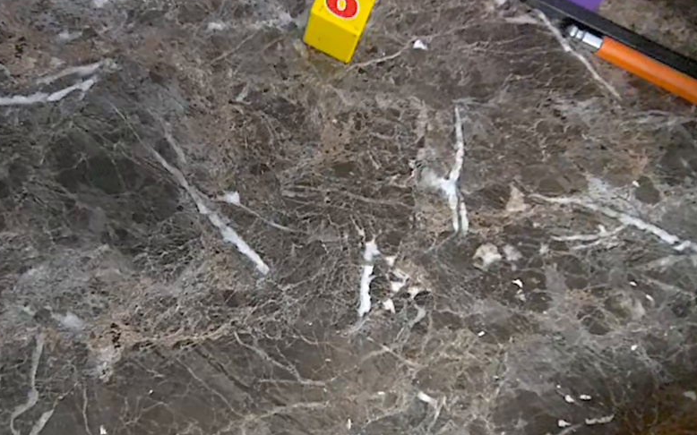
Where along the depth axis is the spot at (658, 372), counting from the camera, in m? 0.347 metres
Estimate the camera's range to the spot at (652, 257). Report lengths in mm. 366 millimetres
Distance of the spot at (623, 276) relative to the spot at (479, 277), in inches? 3.5 inches
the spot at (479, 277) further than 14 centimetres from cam yep
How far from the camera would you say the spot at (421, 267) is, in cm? 33.1 centimetres
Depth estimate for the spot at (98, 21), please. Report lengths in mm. 326 millimetres
